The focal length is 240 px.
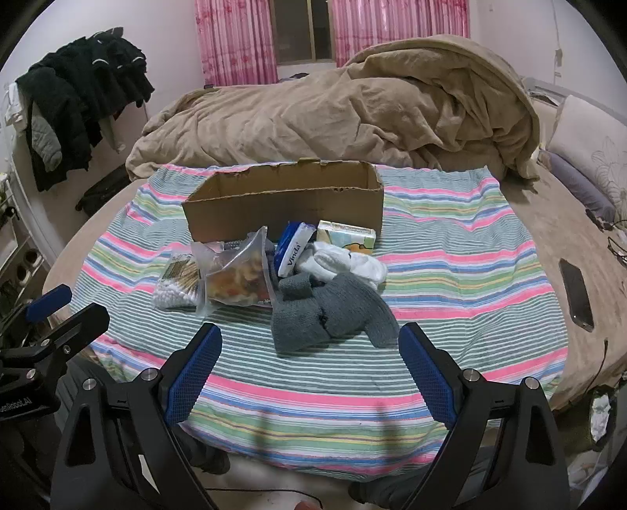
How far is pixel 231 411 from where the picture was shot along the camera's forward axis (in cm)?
17.6

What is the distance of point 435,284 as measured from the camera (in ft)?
0.826

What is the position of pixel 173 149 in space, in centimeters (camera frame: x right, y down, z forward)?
(-41.5, -32.6, 59.4)

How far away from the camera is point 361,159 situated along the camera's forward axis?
1.539ft

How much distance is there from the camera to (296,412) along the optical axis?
0.177 metres

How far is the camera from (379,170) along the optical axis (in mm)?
449

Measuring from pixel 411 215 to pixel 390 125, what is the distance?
232 millimetres

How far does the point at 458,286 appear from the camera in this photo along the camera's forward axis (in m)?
0.253

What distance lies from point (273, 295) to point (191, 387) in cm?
14.2

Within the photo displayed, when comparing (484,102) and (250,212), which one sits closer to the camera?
(250,212)

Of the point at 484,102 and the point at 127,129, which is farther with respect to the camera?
the point at 127,129

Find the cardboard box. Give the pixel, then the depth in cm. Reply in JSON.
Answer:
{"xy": [283, 208], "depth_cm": 27.1}

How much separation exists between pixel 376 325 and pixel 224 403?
0.159m

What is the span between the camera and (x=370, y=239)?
0.840 feet

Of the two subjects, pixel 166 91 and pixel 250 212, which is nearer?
pixel 250 212

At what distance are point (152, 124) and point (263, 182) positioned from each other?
0.629 m

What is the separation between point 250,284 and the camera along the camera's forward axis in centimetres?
21.8

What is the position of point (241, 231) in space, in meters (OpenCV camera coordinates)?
(-0.087, -0.033, 0.300)
